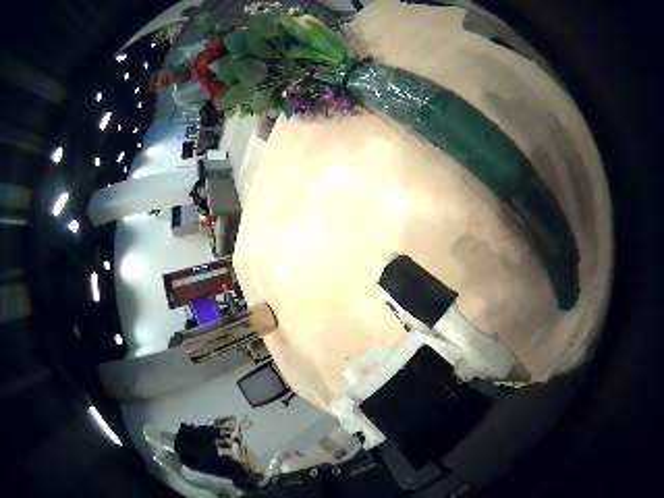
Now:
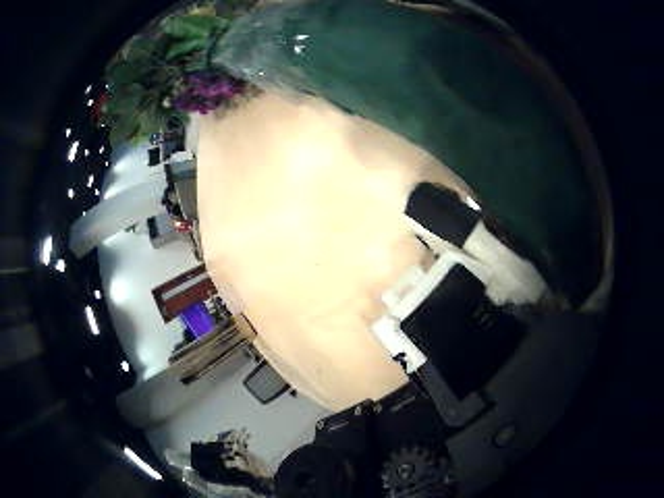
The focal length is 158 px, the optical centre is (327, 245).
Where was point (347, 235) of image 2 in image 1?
[416, 214]
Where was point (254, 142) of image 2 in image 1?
[346, 147]
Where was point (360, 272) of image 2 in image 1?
[421, 241]
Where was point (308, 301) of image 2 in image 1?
[367, 273]
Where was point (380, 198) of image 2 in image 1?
[440, 192]
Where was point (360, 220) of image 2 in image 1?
[426, 205]
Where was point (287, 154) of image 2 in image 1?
[378, 160]
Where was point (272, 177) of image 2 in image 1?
[361, 173]
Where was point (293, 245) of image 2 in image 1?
[368, 224]
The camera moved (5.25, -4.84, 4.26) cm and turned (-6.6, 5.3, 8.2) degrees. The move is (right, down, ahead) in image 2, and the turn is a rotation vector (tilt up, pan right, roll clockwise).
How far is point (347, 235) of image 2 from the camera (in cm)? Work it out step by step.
Match in image 1: (416, 214)
Lens distortion: too large to triangulate
Estimated depth: about 9.2 cm
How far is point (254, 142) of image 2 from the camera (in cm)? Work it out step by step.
Match in image 1: (346, 147)
Lens distortion: too large to triangulate
Estimated depth: about 11.3 cm
